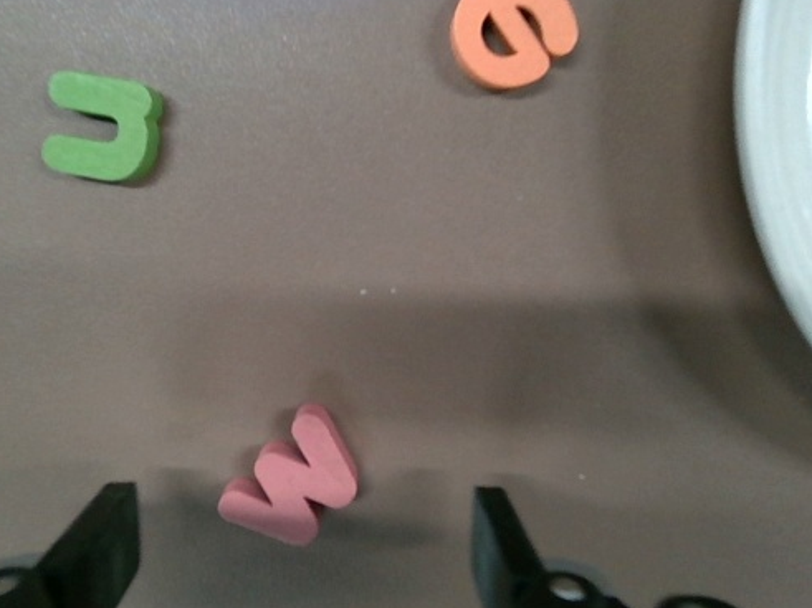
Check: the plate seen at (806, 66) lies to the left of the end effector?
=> no
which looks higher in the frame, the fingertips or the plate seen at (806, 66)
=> the plate seen at (806, 66)
